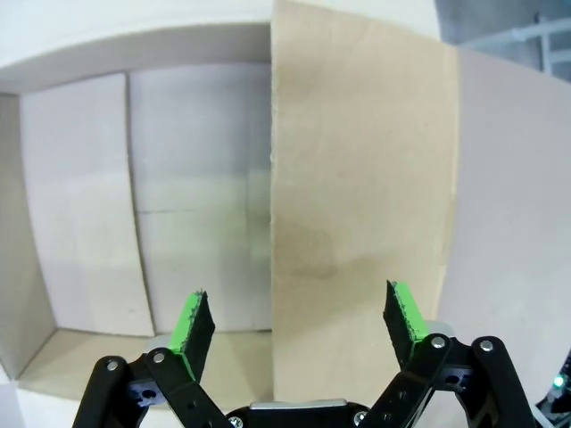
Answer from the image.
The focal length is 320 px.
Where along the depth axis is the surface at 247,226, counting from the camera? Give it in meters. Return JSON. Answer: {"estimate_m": 0.272}
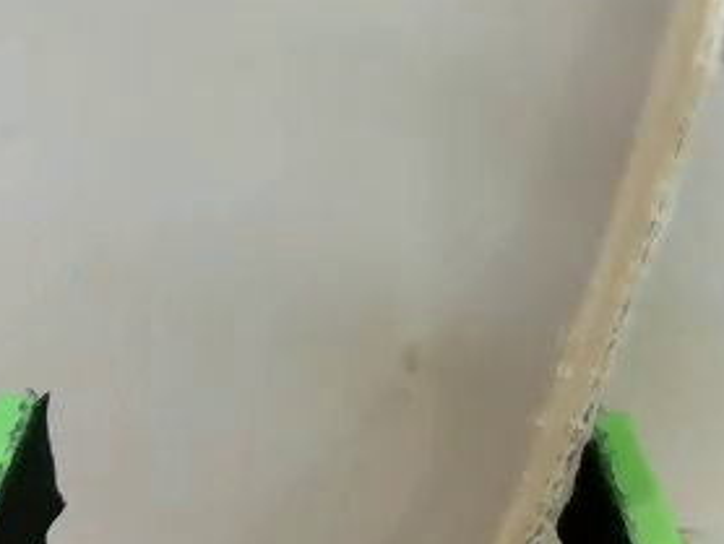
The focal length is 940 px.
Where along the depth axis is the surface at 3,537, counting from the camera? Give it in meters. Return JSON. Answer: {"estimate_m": 0.111}
